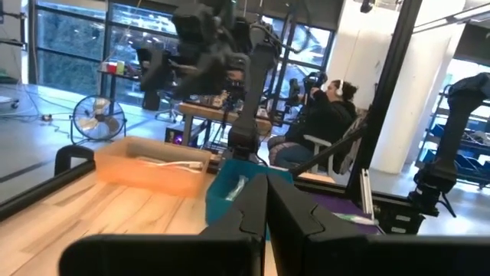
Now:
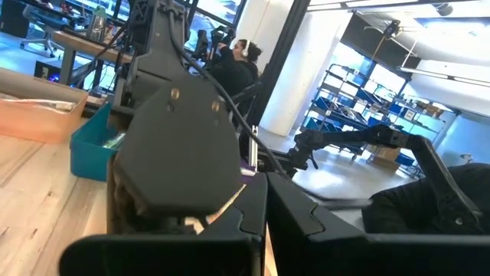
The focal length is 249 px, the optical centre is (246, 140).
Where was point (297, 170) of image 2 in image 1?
[425, 217]
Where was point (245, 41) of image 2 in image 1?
[338, 81]
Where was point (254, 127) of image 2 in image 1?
[364, 171]
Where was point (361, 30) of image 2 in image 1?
[482, 39]
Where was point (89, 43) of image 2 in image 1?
[203, 108]
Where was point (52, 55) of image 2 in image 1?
[174, 120]
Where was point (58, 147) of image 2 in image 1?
[195, 200]
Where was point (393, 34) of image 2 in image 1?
out of view
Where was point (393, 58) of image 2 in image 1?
out of view
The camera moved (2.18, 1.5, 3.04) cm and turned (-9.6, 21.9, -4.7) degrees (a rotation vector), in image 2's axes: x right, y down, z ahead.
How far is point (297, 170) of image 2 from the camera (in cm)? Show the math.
In image 1: (425, 217)
Lens distortion: small
Without the rotation = (425, 217) rotated by (9.6, -21.9, 4.7) degrees = (300, 172)
Shift in x = 300 - 297 = 3 px, too small to triangulate
Depth ≈ 92.4 cm
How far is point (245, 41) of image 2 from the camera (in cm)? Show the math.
In image 1: (338, 81)
Lens distortion: small
Without the rotation = (338, 81) rotated by (9.6, -21.9, 4.7) degrees = (247, 44)
Shift in y = 44 - 41 = 3 px, too small to triangulate
Depth ≈ 234.8 cm
